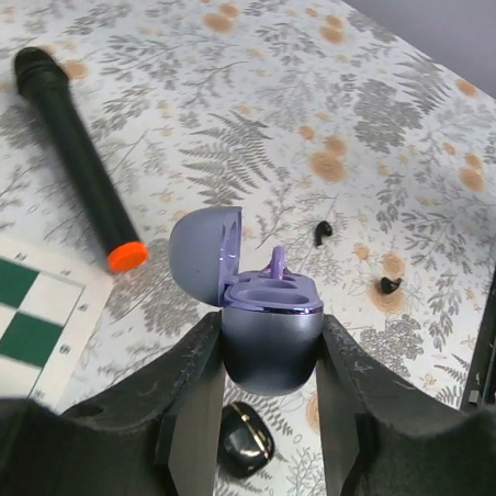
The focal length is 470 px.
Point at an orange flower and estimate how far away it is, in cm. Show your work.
Pixel: (327, 167)
Edges: (312, 154), (342, 178)
Apparent size = √((342 - 312)² + (178 - 154)²) = 38 px
Real size ≈ 4.6 cm
Distance = focal length × real size / apparent size = 470 × 4.6 / 38 = 56.9 cm
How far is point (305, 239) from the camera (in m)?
0.494
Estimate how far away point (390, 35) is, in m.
0.774
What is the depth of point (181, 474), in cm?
8.3
